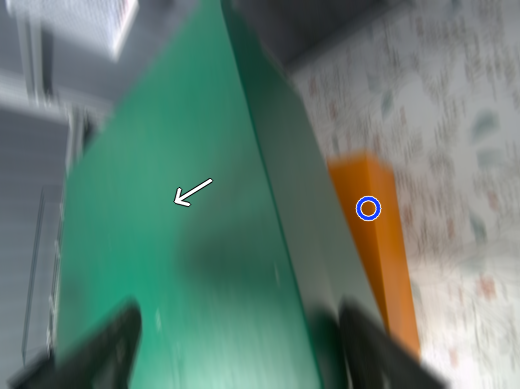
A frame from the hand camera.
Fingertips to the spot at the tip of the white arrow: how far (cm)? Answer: 6.5 centimetres
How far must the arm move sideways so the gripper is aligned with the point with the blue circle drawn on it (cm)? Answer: 14.7 centimetres to the right
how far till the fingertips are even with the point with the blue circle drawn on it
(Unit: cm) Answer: 16.1 centimetres
